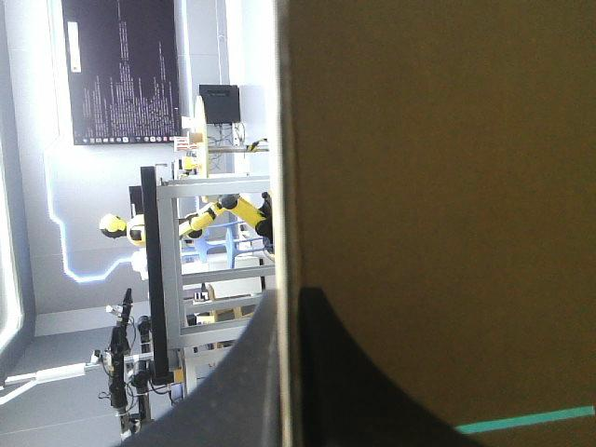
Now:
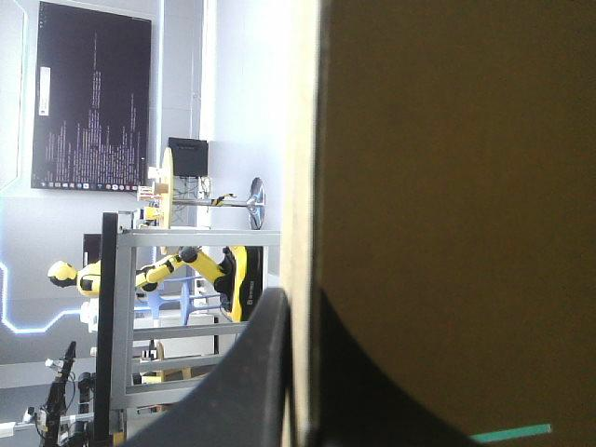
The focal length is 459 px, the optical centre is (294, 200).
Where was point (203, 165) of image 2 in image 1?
[235, 111]
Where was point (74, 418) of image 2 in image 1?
[137, 357]
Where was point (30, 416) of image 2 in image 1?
[97, 358]
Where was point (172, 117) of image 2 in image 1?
[201, 63]
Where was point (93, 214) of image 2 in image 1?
[136, 167]
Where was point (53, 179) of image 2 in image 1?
[94, 135]
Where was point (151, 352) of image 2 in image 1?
[202, 294]
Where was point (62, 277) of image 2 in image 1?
[113, 228]
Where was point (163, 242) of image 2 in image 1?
[202, 192]
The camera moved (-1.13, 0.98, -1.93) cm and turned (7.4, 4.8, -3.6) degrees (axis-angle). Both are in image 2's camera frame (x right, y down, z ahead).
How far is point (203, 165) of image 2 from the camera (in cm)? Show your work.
In image 1: (235, 111)
Lens distortion: small
Corrected for the turn = (235, 111) rotated by (-7.4, -4.8, 3.6) degrees = (201, 166)
Shift in x = 201 - 203 = -2 px, too small to triangulate
Depth by eye ≈ 510.3 cm
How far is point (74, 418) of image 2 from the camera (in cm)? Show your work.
In image 1: (137, 357)
Lens distortion: small
Corrected for the turn = (137, 357) rotated by (-7.4, -4.8, 3.6) degrees = (70, 421)
Shift in x = 70 - 74 = -4 px, too small to triangulate
Depth by eye ≈ 180.7 cm
